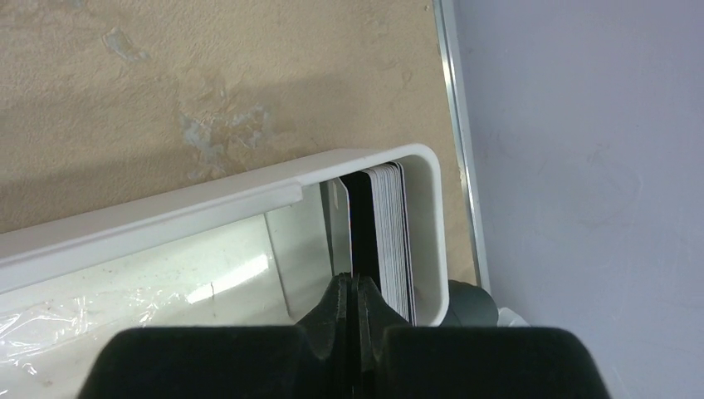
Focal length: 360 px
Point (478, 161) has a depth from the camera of 31.0 centimetres.
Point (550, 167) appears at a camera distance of 26.1 centimetres.
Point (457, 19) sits 26.9 centimetres from the camera.
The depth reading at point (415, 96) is 22.6 centimetres.
